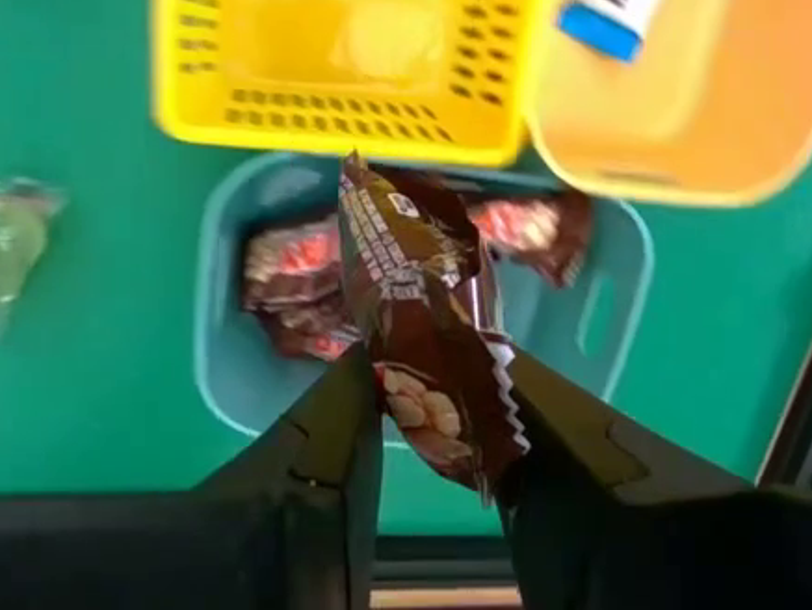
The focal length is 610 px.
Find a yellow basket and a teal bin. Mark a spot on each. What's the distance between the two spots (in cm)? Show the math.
Yellow basket: pixel (340, 45), depth ≈ 23.0 cm
Teal bin: pixel (573, 324), depth ≈ 25.2 cm
Gap across the image ≈ 14.4 cm
Depth gap = 25.2 - 23.0 = 2.2 cm
Straight-line distance = sqrt(gap across the image^2 + depth gap^2) = sqrt(14.4^2 + 2.2^2) = 14.6 cm
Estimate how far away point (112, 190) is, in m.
0.241
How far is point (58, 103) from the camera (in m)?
0.227
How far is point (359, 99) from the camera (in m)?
0.233
